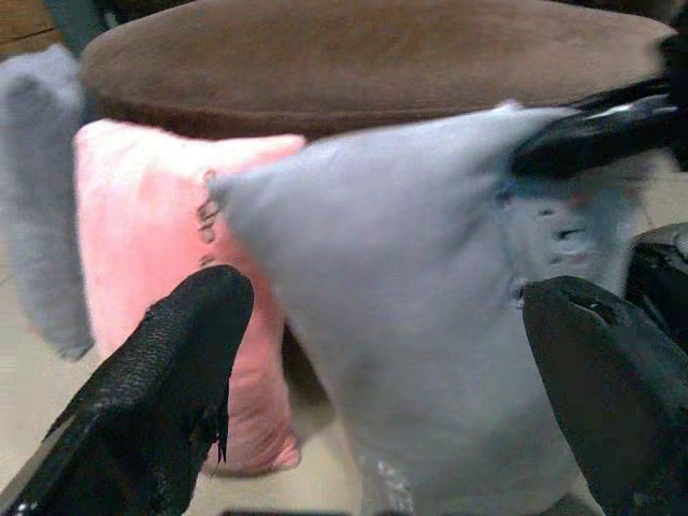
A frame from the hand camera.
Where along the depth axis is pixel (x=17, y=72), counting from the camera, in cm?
Its depth is about 49.4 centimetres.

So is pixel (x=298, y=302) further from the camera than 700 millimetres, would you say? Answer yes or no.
no

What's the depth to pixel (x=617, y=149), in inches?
Estimated at 9.0 inches.

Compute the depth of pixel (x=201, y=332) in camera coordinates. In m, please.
Estimated at 0.073 metres.

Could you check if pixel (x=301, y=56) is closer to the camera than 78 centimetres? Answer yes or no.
yes

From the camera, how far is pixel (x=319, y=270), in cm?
The camera is 30.1 centimetres from pixel (x=319, y=270).

